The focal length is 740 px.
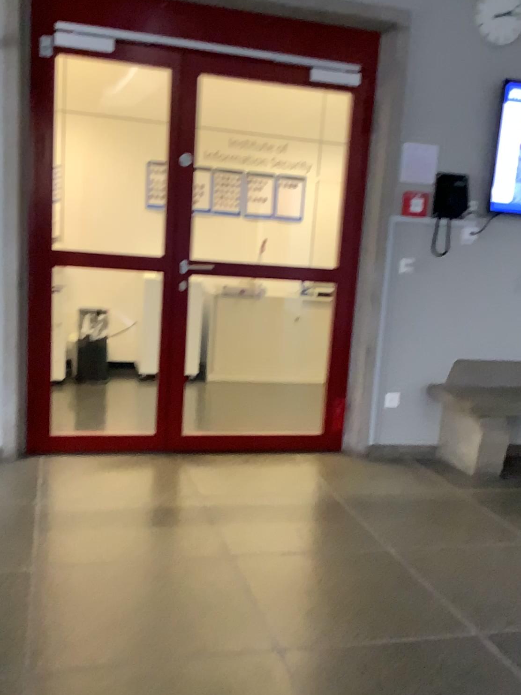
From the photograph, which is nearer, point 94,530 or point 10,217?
point 94,530

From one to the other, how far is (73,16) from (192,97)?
0.69 metres

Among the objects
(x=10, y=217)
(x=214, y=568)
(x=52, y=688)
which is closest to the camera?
(x=52, y=688)

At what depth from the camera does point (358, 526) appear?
10.7 ft

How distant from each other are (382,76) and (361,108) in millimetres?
196

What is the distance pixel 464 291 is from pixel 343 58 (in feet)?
4.88

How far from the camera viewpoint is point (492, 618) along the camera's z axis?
98.3 inches

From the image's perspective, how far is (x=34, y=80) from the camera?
146 inches

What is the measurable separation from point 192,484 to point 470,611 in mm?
1556

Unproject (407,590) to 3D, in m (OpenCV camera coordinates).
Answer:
(0.54, 0.88, 2.67)

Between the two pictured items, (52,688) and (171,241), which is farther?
(171,241)

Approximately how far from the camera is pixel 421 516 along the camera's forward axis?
3.44 m

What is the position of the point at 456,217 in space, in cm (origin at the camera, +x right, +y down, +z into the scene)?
(114, -75, 432)

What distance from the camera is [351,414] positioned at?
440 cm

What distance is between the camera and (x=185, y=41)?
3892 millimetres

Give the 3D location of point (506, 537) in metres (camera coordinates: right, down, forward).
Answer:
(1.08, 0.84, 3.24)

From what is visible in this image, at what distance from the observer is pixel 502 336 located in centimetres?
457

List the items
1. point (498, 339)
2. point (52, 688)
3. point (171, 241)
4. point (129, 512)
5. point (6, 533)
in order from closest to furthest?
point (52, 688), point (6, 533), point (129, 512), point (171, 241), point (498, 339)

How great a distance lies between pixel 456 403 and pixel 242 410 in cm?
132

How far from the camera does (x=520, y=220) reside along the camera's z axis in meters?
4.44

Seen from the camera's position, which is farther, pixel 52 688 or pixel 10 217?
pixel 10 217

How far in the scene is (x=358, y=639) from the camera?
2.31 meters

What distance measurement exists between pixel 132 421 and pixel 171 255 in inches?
39.0
